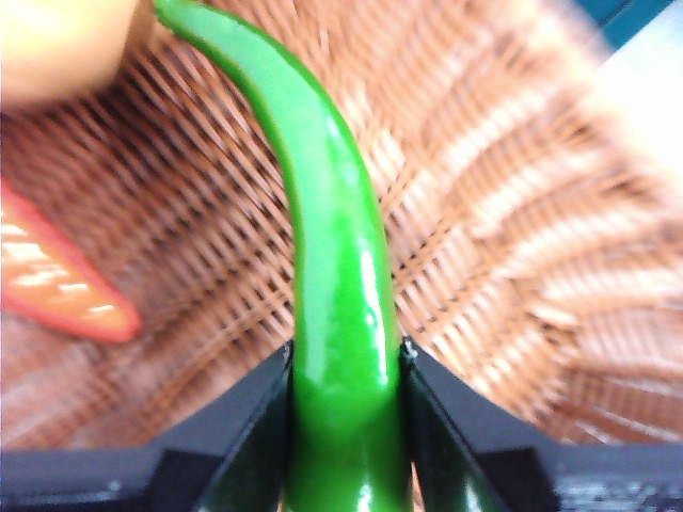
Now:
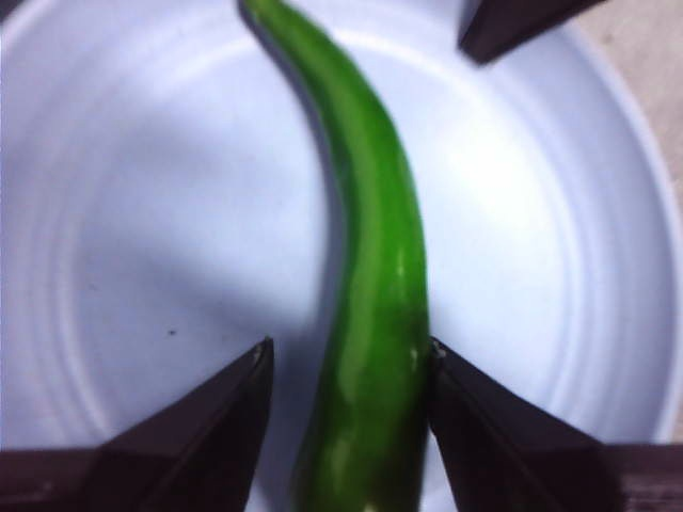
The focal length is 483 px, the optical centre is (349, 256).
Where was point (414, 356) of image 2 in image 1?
moved
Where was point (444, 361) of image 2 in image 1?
on the gripper
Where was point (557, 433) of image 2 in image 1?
on the gripper
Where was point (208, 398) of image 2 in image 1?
on the gripper
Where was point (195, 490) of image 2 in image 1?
on the gripper
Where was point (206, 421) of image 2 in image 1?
on the gripper
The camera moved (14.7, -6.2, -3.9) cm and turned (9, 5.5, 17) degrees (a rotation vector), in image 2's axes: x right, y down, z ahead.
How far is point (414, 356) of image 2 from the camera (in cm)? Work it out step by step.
Match in image 1: it moved, so can't triangulate
Depth ≈ 12.1 cm
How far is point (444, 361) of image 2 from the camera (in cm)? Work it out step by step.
Match in image 1: it moves with the camera, so can't triangulate
Depth ≈ 11.4 cm
